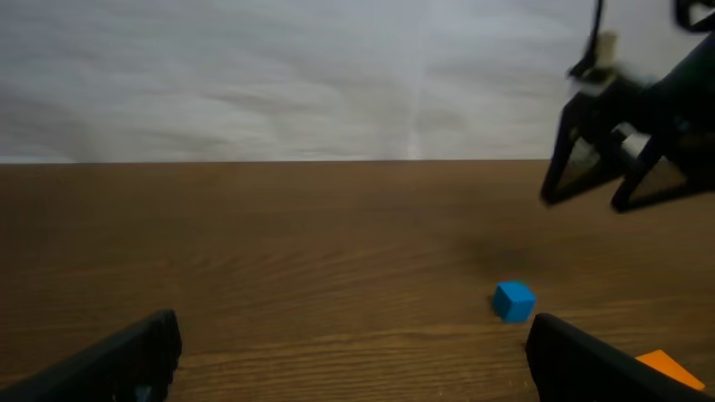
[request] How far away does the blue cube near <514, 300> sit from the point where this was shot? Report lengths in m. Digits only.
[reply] 0.335
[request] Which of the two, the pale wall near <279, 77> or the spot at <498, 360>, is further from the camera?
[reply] pale wall near <279, 77>
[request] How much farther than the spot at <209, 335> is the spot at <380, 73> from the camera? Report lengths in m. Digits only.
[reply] 0.286
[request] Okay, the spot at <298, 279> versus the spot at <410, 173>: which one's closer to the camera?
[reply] spot at <298, 279>
